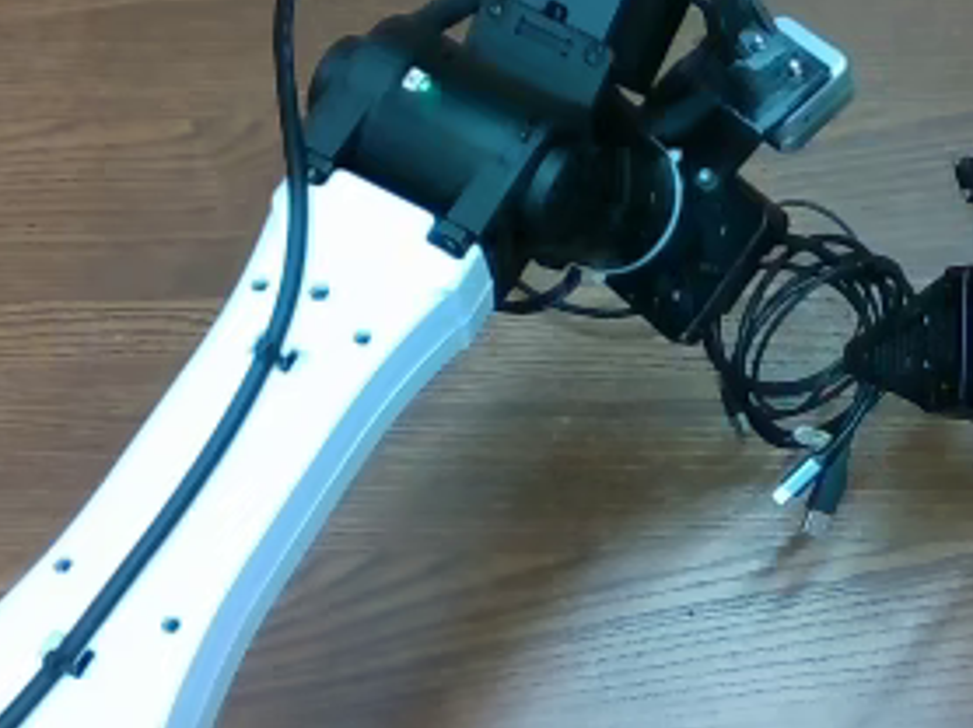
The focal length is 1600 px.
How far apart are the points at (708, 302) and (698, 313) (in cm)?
0.6
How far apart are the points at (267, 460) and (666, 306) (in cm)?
22.9
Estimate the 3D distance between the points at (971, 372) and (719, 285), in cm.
15.2
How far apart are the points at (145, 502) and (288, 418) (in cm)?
4.3
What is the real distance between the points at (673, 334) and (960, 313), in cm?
15.5
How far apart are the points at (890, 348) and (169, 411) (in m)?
0.436
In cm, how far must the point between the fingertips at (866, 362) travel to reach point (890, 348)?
2.3
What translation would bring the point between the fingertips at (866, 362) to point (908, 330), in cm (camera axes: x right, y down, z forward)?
1.7, -1.6, -3.2
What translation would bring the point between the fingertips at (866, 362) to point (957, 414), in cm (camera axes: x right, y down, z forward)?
2.8, 2.2, -9.9
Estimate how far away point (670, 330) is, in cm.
62.8
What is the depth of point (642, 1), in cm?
54.4
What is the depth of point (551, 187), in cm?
47.8
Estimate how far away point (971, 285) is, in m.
0.717
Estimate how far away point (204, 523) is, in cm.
42.6
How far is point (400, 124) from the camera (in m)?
0.472
